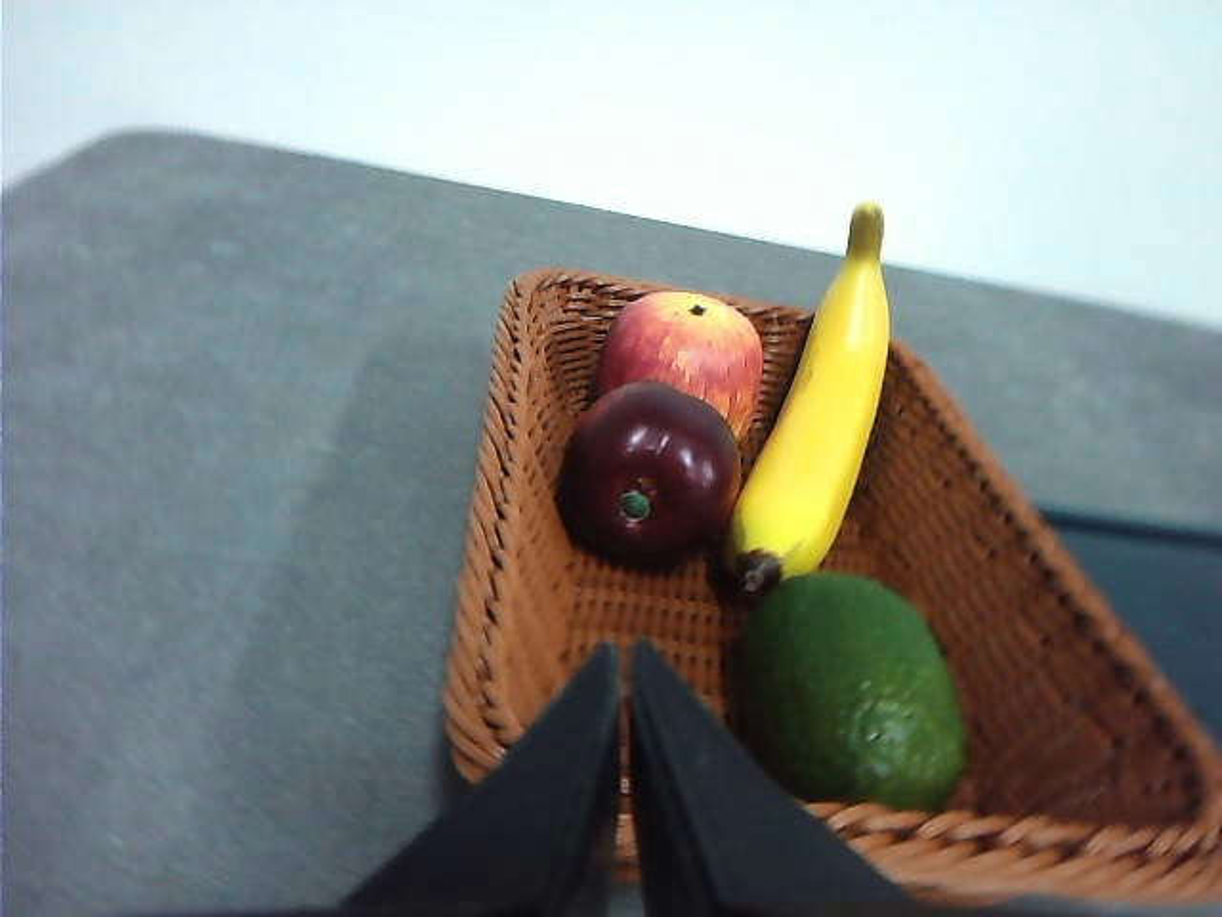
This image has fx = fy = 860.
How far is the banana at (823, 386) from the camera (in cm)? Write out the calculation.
Real span ≈ 3.8 cm
Endpoints: (794, 375), (877, 408)
Span in the image = √((877 − 794)² + (408 − 375)²) = 89 px
Distance from the camera = focal length × real span ÷ span in the image = 860 × 3.8 ÷ 89 = 36.7 cm
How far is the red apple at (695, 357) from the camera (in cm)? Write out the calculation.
Real span ≈ 6.5 cm
Endpoints: (610, 329), (760, 379)
Span in the image = √((760 − 610)² + (379 − 329)²) = 158 px
Distance from the camera = focal length × real span ÷ span in the image = 860 × 6.5 ÷ 158 = 35.4 cm
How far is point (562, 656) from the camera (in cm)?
27.4
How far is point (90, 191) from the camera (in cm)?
51.8
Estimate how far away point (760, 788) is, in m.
0.083
